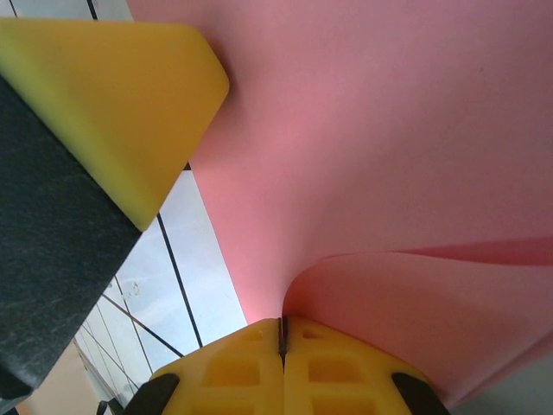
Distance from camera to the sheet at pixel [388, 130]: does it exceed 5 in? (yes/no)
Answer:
no
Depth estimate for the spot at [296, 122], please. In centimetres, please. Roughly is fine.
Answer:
approximately 7 cm
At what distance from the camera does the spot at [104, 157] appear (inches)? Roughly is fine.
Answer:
approximately 2 in
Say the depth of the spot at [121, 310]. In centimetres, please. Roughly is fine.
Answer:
approximately 25 cm
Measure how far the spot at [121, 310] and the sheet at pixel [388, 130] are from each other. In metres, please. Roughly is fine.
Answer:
approximately 0.25 m
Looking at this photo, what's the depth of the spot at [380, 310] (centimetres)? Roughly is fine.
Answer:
approximately 7 cm
